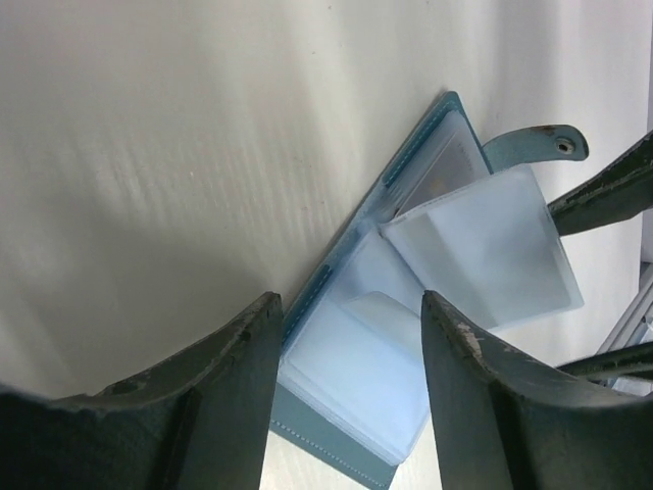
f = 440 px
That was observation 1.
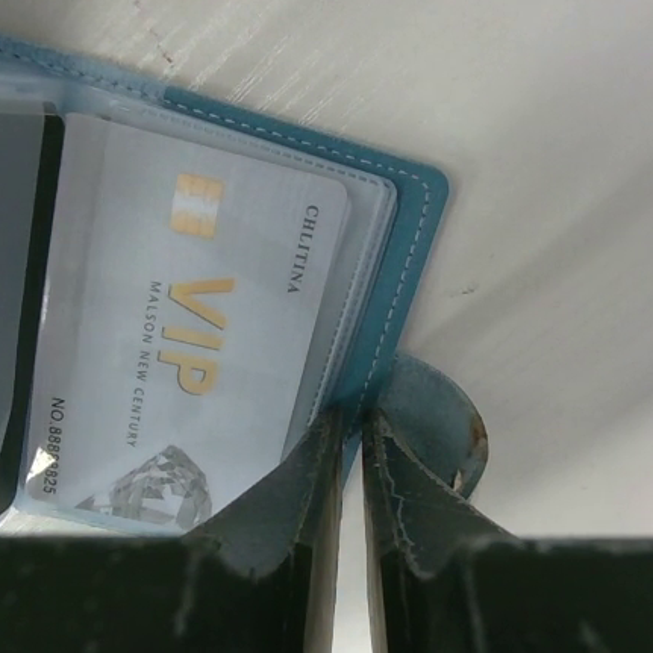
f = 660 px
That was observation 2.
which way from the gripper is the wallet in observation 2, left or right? Left.
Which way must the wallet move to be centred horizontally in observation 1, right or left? Left.
